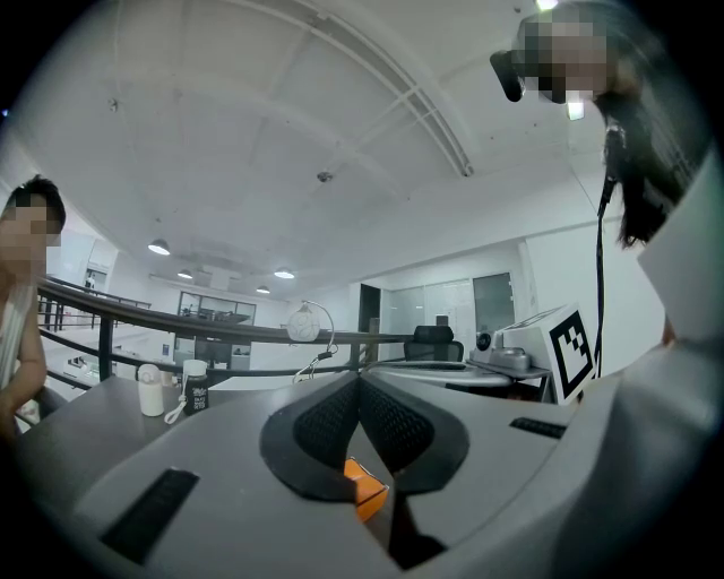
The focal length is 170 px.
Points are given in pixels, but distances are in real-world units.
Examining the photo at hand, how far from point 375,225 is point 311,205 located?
55.35 inches

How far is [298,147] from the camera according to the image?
2076 mm

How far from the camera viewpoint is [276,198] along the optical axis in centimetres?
302.4

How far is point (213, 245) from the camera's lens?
4076 millimetres

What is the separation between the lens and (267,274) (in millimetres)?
5615

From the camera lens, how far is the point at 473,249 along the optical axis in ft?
6.95

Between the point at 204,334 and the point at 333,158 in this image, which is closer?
the point at 204,334

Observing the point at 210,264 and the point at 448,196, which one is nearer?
the point at 448,196

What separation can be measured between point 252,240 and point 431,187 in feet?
14.79

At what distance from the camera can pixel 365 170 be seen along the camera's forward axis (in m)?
2.47

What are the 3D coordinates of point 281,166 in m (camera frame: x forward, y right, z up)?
(2.373, -1.340, 2.096)

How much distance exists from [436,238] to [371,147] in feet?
5.70

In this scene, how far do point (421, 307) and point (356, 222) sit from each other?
2784 millimetres

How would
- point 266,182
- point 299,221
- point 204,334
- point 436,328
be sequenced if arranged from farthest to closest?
point 299,221 → point 266,182 → point 436,328 → point 204,334

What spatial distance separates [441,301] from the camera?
4.11m

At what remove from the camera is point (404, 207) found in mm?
3065

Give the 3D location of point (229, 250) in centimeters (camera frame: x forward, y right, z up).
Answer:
(437.7, -398.2, 120.4)
